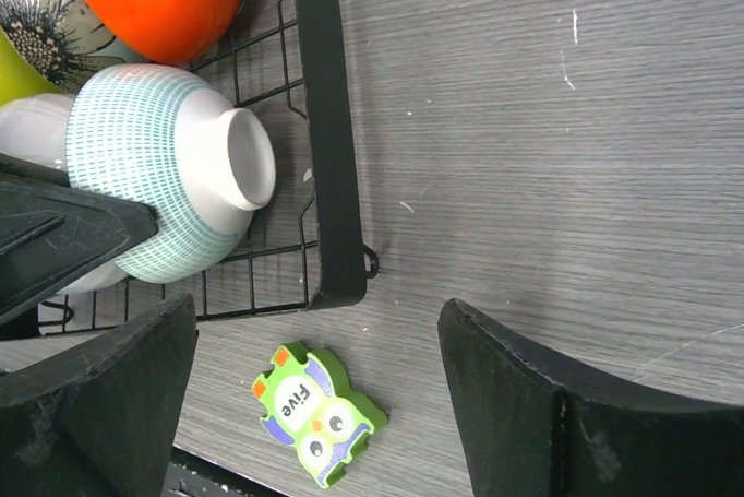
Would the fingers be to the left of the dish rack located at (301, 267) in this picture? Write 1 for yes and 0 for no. 0
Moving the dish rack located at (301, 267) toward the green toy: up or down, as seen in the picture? down
